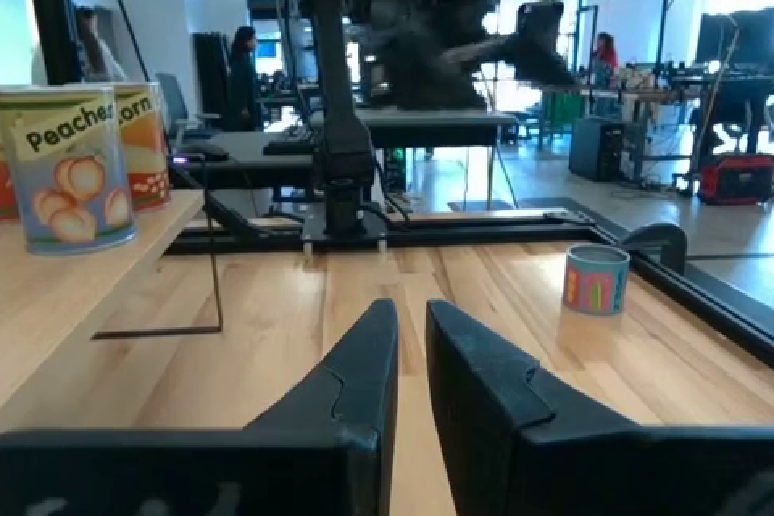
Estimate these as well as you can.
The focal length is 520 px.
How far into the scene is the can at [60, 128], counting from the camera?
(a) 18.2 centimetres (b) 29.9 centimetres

(b)

